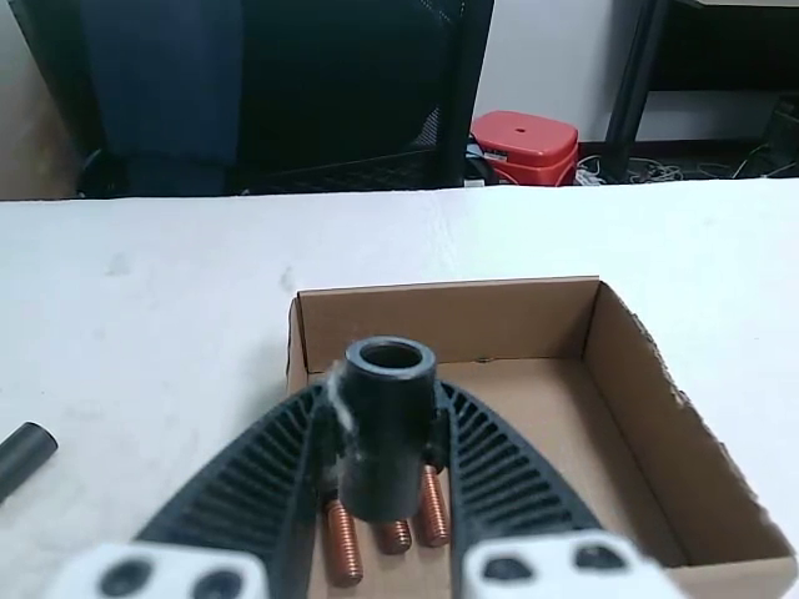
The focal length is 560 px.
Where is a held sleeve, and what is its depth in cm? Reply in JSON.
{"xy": [385, 423], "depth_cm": 11.7}
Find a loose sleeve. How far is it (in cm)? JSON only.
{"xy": [21, 454], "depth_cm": 22.8}
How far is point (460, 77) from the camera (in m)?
0.59
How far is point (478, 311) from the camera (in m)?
0.27
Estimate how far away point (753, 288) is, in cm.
34.6
